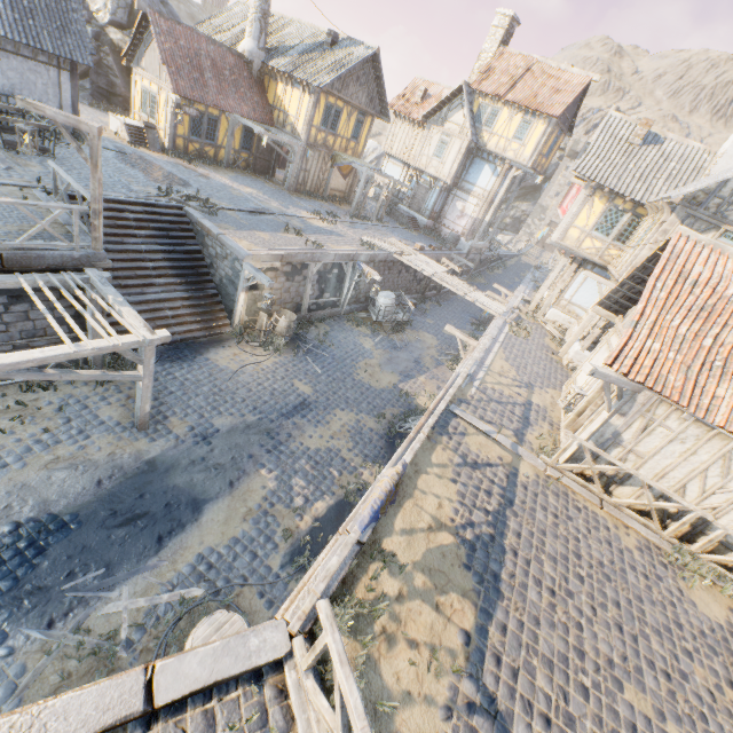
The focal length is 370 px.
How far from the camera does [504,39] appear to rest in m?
26.0

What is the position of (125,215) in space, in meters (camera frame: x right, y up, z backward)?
(-8.46, 5.28, -12.86)

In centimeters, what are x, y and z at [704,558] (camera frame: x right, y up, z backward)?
(779, -442, -844)

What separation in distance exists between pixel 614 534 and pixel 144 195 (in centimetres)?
1849

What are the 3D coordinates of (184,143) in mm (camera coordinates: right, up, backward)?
(-10123, 12422, -20438)

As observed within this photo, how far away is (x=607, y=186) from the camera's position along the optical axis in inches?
666

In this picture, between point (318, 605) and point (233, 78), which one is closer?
point (318, 605)

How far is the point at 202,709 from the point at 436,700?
2.73m

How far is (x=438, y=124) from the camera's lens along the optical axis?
91.6ft

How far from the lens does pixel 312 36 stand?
22.8 meters

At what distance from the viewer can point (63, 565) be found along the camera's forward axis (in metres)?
6.87

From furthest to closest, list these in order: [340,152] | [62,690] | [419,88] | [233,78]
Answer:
[419,88] > [340,152] > [233,78] > [62,690]

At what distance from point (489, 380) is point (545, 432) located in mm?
2363

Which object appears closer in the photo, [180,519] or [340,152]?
[180,519]

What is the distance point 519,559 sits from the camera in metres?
6.73

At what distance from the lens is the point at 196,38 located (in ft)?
63.9

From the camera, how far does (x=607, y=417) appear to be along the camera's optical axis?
8664 millimetres

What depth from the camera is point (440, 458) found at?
8164mm

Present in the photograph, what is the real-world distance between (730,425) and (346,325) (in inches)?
576

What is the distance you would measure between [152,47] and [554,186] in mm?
53036

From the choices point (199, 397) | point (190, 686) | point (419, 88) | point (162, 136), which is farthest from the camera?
point (419, 88)

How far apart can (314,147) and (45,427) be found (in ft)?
70.4

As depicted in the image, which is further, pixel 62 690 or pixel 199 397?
pixel 199 397
